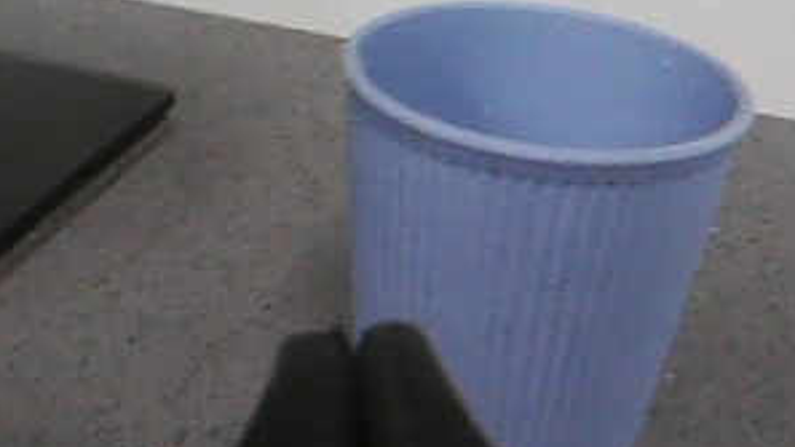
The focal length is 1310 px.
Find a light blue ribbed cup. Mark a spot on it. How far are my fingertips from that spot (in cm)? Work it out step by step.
Where the fingertips would meet: pixel (373, 427), depth: about 11.7 cm
Light blue ribbed cup: pixel (544, 151), depth: about 22.6 cm
Ahead = object depth - fingertip depth = 22.6 - 11.7 = 10.9 cm
Right of the fingertips: about 3.0 cm
Down from the fingertips: about -1.8 cm
Distance = sqrt(ahead^2 + right^2 + down^2) = sqrt(10.9^2 + 3.0^2 + (-1.8)^2) = 11.4 cm
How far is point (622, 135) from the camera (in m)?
0.29
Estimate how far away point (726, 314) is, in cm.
39.0
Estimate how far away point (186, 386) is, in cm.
33.6
